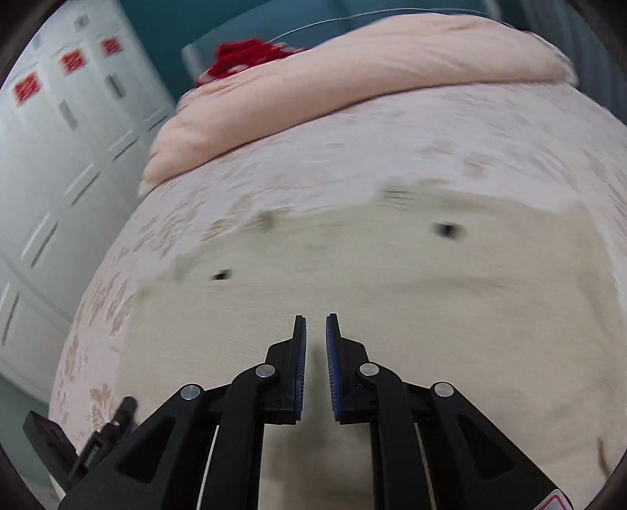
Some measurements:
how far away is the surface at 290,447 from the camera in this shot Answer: I'd estimate 125 mm.
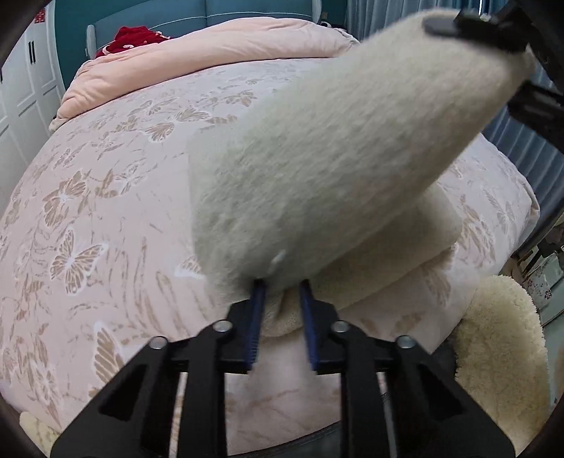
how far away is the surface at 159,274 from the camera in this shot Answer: I'd estimate 174 mm.
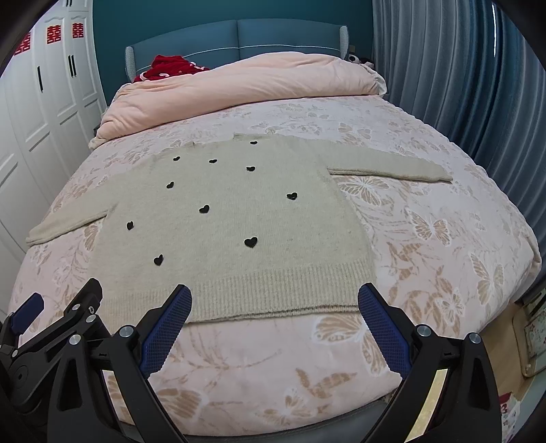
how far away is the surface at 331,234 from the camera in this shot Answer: I'd estimate 325 mm.
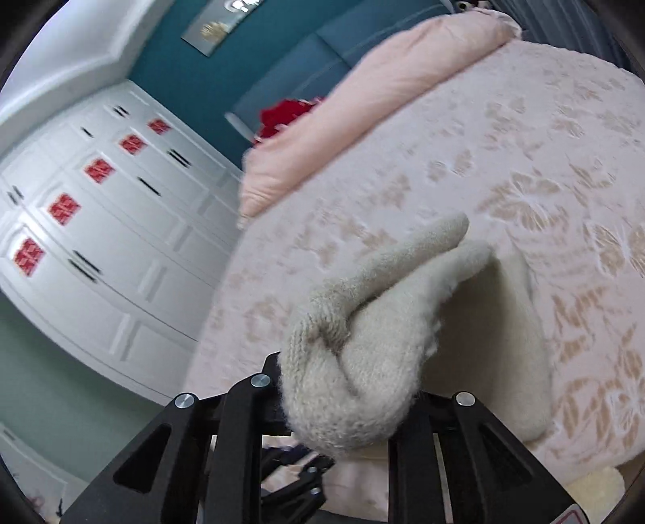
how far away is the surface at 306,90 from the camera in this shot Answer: I'd estimate 1428 mm.
